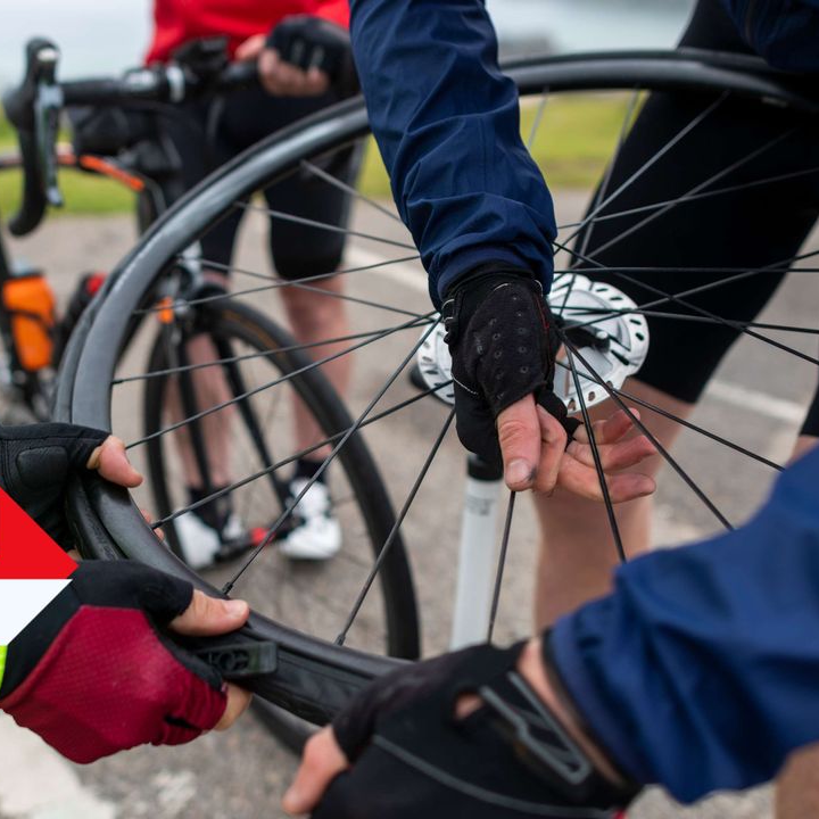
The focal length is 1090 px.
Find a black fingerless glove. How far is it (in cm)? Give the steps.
Position in the image: (461, 750)
Edges: (332, 731), (638, 791)
Size in the image = √((638 - 332)² + (791 - 731)²) = 312 px
Physical size ≈ 15.1 cm
Distance from the camera = focal length × physical size / size in the image = 1090 × 15.1 / 312 = 52.8 cm
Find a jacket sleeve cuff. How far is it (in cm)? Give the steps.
Position in the image: (589, 691)
Edges: (565, 615), (637, 780)
Size in the image = √((637 - 565)² + (780 - 615)²) = 180 px
Physical size ≈ 8.5 cm
Distance from the camera = focal length × physical size / size in the image = 1090 × 8.5 / 180 = 51.5 cm
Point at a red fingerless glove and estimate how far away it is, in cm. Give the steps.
Position in the image: (110, 667)
Edges: (2, 680), (217, 672)
Size in the image = √((217 - 2)² + (680 - 672)²) = 215 px
Physical size ≈ 12.3 cm
Distance from the camera = focal length × physical size / size in the image = 1090 × 12.3 / 215 = 62.4 cm
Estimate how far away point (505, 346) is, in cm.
70.9
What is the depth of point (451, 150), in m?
0.770
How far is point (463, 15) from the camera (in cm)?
79.7
